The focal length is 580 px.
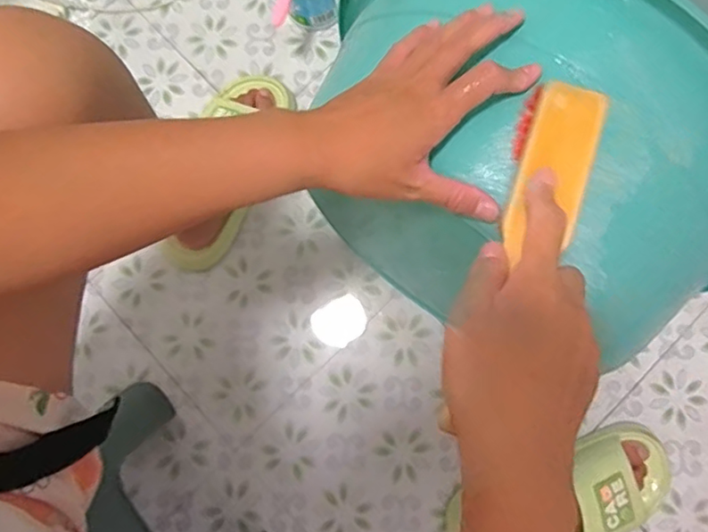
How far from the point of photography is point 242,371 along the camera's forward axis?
2.585 feet

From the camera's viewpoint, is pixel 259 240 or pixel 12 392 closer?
pixel 12 392

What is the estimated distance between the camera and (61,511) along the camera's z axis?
1.492ft

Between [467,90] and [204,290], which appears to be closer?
[467,90]

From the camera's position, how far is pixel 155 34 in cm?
84.5

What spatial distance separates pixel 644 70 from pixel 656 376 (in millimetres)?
509

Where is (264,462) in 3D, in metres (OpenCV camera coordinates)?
(-0.111, 0.246, 0.774)

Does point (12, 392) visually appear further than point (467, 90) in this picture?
Yes

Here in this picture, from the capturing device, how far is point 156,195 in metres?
0.30

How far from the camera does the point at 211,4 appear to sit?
0.84 m

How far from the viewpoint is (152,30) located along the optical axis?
0.85m

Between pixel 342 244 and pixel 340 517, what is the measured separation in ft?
1.13

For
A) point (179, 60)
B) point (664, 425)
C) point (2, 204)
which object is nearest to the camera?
point (2, 204)

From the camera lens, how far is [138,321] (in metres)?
0.80

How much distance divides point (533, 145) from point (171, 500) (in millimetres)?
672

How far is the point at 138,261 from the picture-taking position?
810 millimetres

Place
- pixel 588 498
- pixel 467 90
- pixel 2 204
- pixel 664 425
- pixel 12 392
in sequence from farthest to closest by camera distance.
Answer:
pixel 664 425, pixel 588 498, pixel 12 392, pixel 467 90, pixel 2 204

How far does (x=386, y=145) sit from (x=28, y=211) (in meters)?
0.18

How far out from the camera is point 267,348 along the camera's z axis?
786mm

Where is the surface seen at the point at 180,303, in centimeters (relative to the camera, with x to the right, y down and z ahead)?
(-22.9, 4.7, 80.1)

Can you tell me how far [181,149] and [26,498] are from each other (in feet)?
0.87

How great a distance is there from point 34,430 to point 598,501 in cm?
56.2

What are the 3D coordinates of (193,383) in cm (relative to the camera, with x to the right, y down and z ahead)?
(-20.8, 14.9, 79.4)
